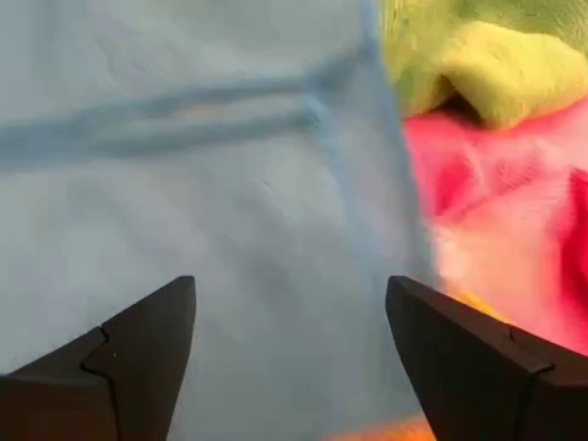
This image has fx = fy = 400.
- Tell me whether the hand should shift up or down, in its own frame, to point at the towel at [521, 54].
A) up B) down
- A
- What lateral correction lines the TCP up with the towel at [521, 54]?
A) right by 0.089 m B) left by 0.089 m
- A
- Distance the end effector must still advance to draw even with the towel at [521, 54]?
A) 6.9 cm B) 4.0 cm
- A
